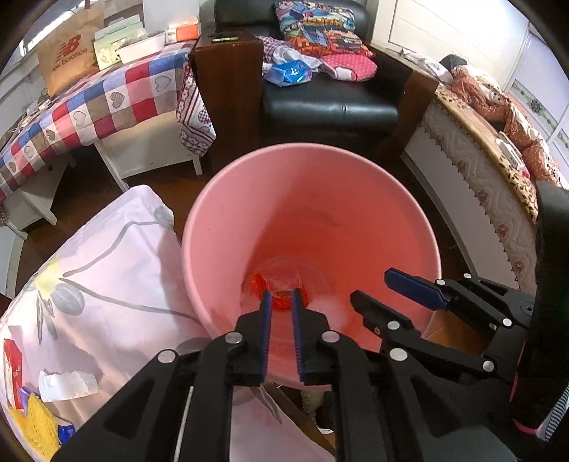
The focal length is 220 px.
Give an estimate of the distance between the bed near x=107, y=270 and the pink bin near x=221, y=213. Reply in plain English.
Straight-line distance, the bed near x=107, y=270 to the pink bin near x=221, y=213: 5.1 in.
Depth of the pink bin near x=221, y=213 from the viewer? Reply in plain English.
The camera's distance to the pink bin near x=221, y=213 comes out to 8.0 in.
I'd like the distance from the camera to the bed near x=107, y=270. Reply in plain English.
Seen from the camera, the bed near x=107, y=270 lies at a depth of 6.3 in.
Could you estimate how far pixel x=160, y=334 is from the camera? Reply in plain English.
Relative to the camera, pixel x=160, y=334 sits at a depth of 5.8 in.
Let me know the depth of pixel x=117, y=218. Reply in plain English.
The range from the camera to pixel x=117, y=218 is 7.0 in.
